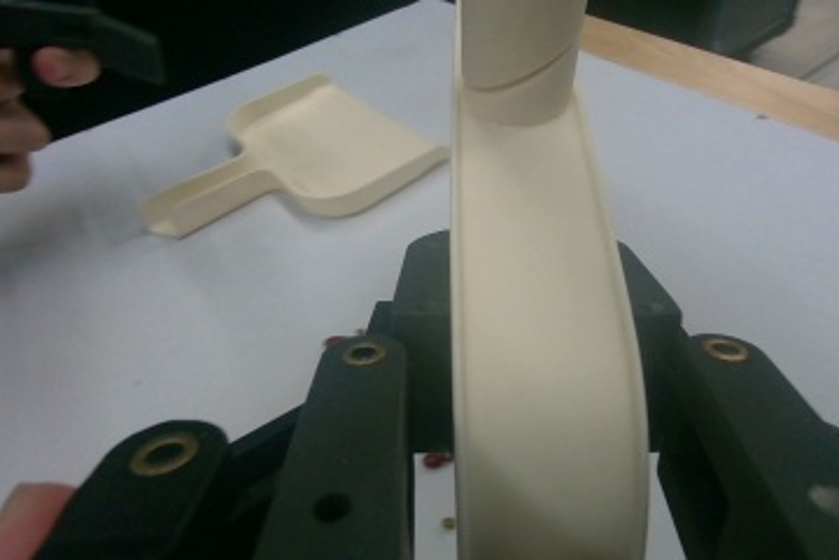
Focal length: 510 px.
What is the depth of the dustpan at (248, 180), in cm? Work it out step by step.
Actual span ≈ 18.5 cm
Edge pixels: (146, 224), (391, 120)
Apparent span = √((391 − 146)² + (224 − 120)²) = 266 px
Depth = focal length × actual span / apparent span = 510 × 18.5 / 266 = 35.5 cm
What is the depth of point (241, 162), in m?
0.349
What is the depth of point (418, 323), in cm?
8.1
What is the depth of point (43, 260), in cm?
32.6
